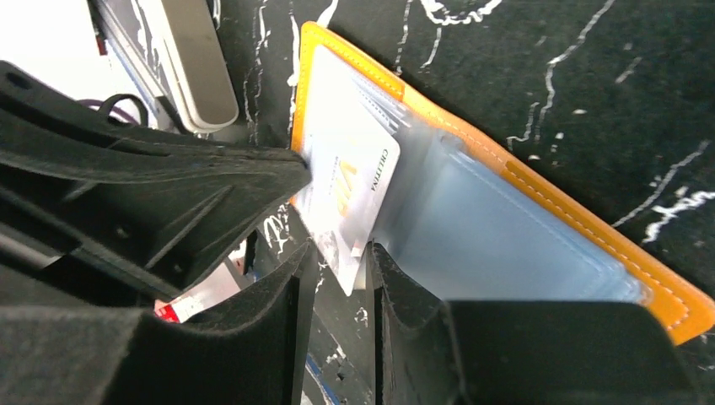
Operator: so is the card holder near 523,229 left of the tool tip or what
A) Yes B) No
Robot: B
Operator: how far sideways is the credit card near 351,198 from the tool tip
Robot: 0.5 cm to the right
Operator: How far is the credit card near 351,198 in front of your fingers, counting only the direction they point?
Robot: 1.4 cm
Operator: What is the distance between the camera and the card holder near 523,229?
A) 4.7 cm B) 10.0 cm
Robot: B
